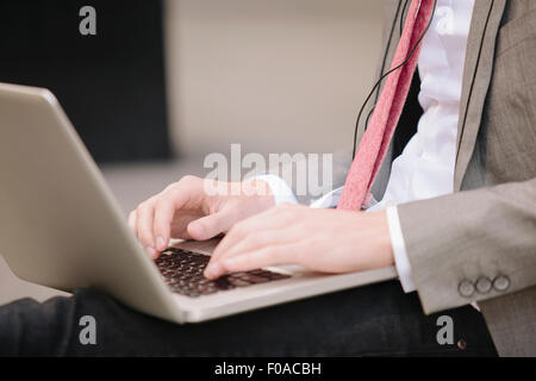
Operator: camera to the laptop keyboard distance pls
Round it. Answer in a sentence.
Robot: From where the picture was taken, the laptop keyboard is about 39 in away.
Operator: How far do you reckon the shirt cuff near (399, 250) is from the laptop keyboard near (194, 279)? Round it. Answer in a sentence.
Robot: Going straight from the shirt cuff near (399, 250) to the laptop keyboard near (194, 279) covers 8 in.
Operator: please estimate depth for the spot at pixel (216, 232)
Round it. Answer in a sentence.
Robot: The distance between the lens and the spot at pixel (216, 232) is 47 in.
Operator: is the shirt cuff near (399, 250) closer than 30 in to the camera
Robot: No
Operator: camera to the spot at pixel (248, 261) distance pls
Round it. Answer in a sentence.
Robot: The estimated depth of the spot at pixel (248, 261) from the camera is 37 in.
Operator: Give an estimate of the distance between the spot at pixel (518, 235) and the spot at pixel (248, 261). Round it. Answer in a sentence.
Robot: The real-world distance between the spot at pixel (518, 235) and the spot at pixel (248, 261) is approximately 11 in.
